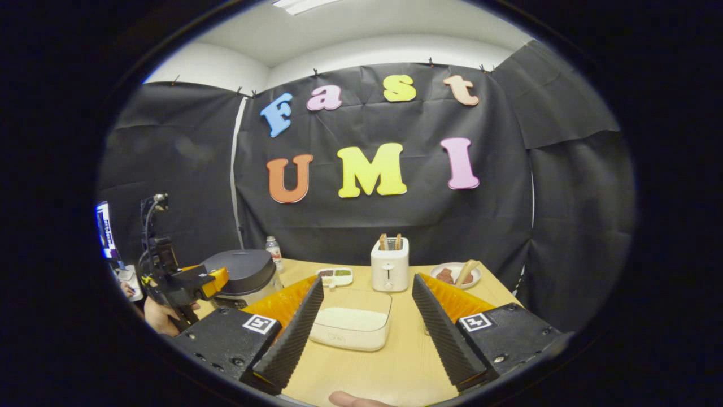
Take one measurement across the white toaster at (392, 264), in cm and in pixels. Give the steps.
Physical size ≈ 12.2 cm
Edge pixels: (371, 264), (408, 264)
Size in pixels = 408 - 371 = 37 px
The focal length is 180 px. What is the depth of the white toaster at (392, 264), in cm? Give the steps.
Distance = focal length × physical size / size in pixels = 180 × 12.2 / 37 = 59.4 cm
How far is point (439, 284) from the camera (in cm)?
11.9
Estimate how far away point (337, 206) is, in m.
0.954
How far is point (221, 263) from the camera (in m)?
0.388
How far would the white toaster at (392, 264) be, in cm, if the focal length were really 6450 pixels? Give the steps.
Distance = focal length × physical size / size in pixels = 6450 × 12.2 / 37 = 2126.8 cm
